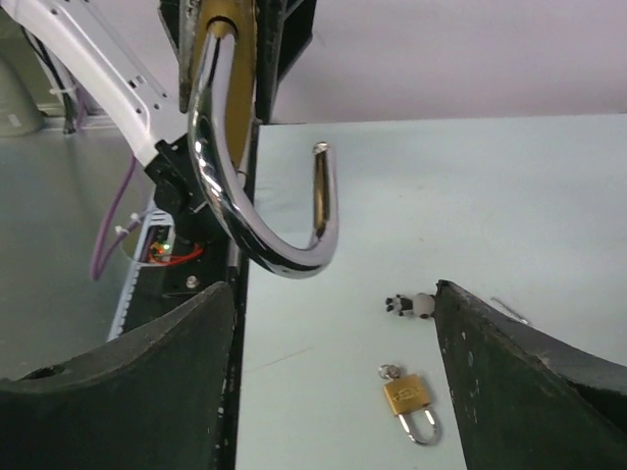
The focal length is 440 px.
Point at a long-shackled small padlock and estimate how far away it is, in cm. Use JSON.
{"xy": [408, 396], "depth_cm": 41.6}
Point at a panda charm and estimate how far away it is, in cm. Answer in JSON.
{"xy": [413, 306], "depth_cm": 48.5}
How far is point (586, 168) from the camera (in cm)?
66.2
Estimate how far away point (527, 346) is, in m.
0.089
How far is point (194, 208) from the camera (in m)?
0.479
